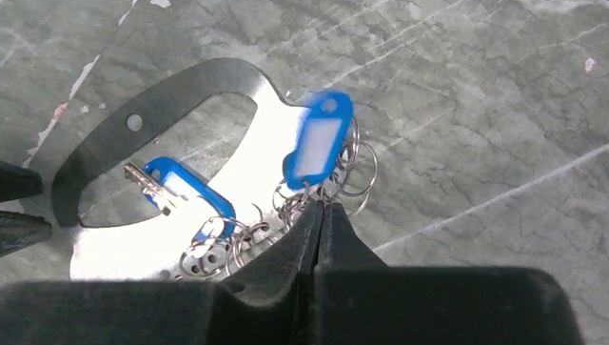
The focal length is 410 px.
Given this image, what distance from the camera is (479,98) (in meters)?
0.161

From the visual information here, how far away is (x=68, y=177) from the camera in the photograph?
20.2 cm

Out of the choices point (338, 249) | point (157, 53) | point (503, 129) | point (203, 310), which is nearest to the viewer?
point (203, 310)

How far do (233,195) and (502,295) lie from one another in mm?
164

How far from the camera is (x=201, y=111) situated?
0.602 ft

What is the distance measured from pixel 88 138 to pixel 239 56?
3.16 inches

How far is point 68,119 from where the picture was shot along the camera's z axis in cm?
19.6

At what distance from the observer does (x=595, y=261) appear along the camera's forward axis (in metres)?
0.165

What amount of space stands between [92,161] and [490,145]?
0.177 m

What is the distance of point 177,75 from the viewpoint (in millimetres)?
182

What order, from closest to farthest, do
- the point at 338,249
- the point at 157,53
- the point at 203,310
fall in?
1. the point at 203,310
2. the point at 338,249
3. the point at 157,53

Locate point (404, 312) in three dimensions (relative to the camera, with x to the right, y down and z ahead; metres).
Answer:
(0.008, 0.011, 0.031)

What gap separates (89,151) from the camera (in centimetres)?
19.7

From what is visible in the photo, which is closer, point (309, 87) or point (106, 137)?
point (309, 87)

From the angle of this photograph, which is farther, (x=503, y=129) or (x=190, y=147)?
(x=190, y=147)

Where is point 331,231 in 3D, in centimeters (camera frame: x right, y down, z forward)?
(0.7, 1.5, 11.0)

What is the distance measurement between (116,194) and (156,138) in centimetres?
3.4

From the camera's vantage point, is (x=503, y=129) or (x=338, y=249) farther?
(x=503, y=129)

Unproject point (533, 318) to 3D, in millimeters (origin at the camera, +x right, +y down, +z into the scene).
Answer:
(17, 11, 30)

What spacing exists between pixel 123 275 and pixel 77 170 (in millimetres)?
54

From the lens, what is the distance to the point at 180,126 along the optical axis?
18.7cm

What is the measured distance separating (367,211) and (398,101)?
0.159 feet

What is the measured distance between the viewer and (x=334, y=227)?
0.114 m
